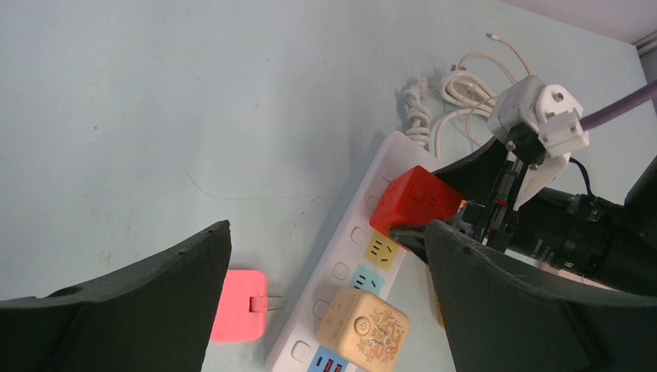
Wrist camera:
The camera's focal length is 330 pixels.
After mirroring the image left-to-right, on which side of the gripper, right or left, would the red cube adapter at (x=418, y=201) sit?
Answer:
left
Is the gripper's horizontal pixel coordinate smaller or larger than the red cube adapter's, when x is measured from the right edge of the camera image?
Answer:
larger
